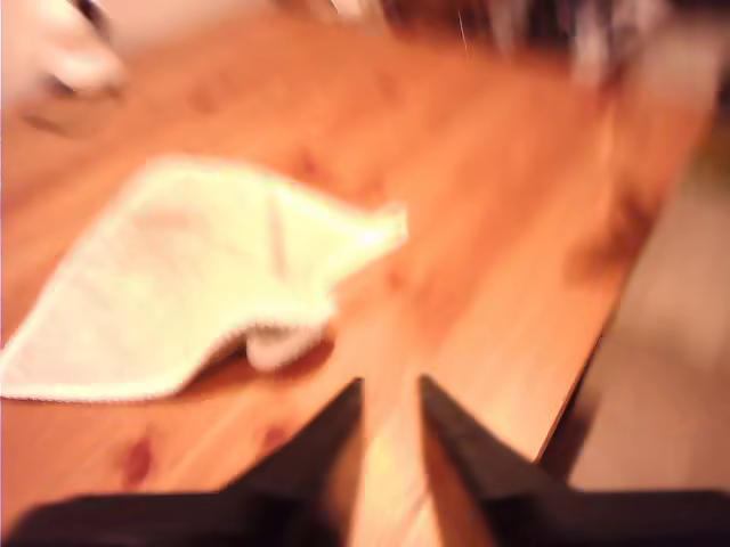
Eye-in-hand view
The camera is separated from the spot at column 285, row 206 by 51.4 centimeters.
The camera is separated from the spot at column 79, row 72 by 67.8 centimeters.
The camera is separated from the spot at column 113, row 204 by 52.3 centimeters.
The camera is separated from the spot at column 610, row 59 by 71.1 centimeters.
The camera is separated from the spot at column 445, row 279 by 43.5 centimeters.
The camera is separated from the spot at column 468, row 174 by 54.4 centimeters.
